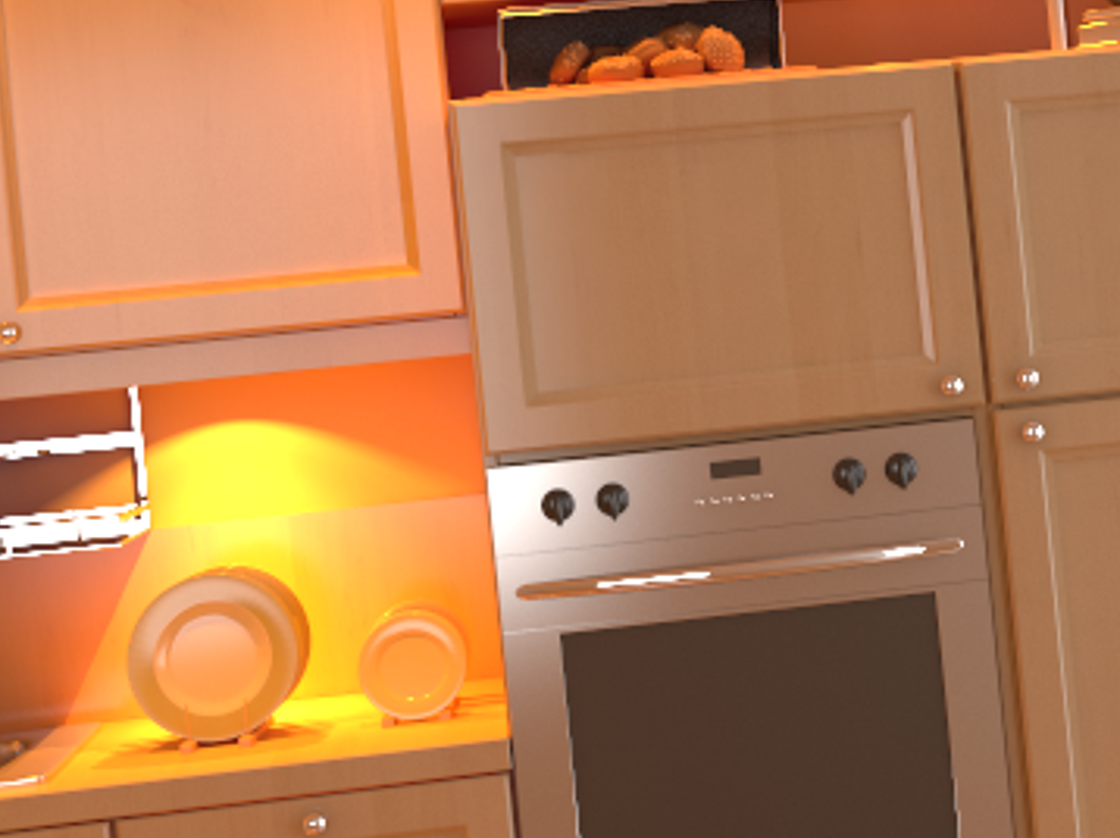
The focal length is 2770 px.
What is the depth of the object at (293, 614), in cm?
353.3
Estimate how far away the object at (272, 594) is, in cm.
344.9
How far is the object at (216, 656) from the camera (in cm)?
339.3
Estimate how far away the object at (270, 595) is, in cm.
342.1
